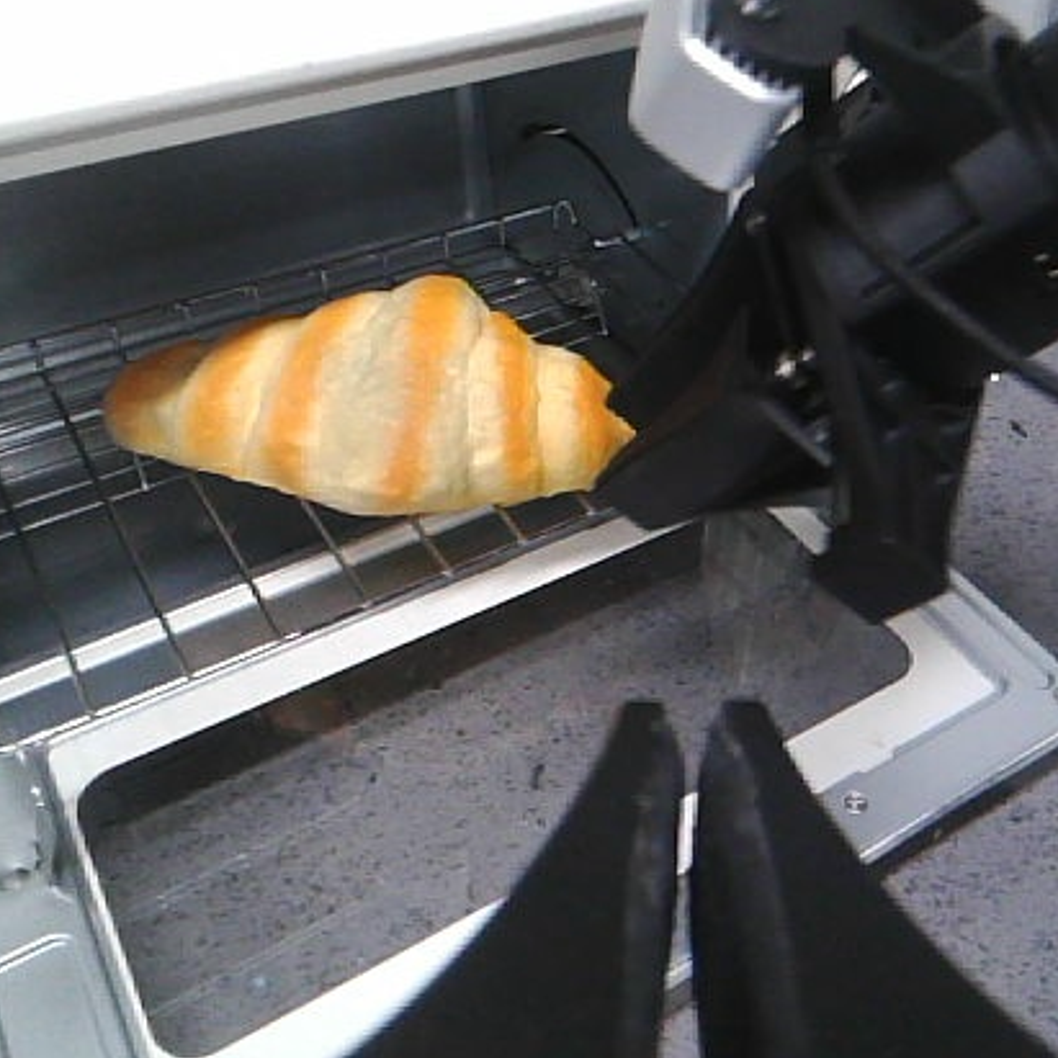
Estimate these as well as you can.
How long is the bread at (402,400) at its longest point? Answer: My estimate is 13.8 centimeters.
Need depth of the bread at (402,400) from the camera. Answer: 32.7 centimeters.
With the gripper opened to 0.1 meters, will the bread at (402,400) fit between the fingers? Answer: yes
